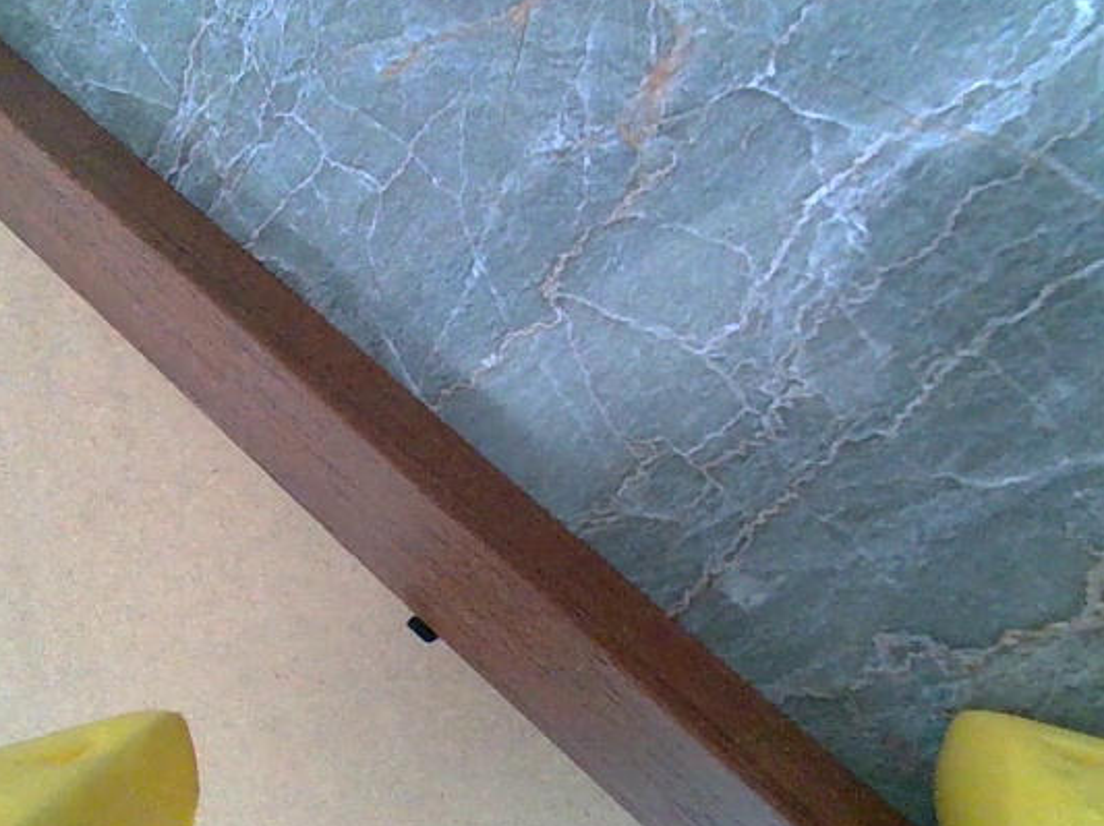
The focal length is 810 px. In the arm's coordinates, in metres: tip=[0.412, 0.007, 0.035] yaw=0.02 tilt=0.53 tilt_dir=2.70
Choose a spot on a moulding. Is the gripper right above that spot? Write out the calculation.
Moulding: pixel (413, 520)
Where the gripper would land: (589, 730)
Error right in the picture ≈ -0.023 m
Error up in the picture ≈ 0.023 m
Picture right, in the arm's axes = (cos(yaw), sin(yaw)) = (cos(0.02), sin(0.02)) = (1.000, 0.020)
Picture up, in the arm's axes = (-sin(yaw), cos(yaw)) = (-0.020, 1.000)
Move = error right * picture right + error up * picture up = -0.023 * (1.000, 0.020) + 0.023 * (-0.020, 1.000) = (-0.023, 0.023) m
New position = tip + move = (0.412, 0.007) + (-0.023, 0.023) = (0.389, 0.030) m
Distance to move = sqrt((-0.023)^2 + 0.023^2) = 0.033 m
Lined up (within 0.02 m)? 0.033 >= 0.02, so no
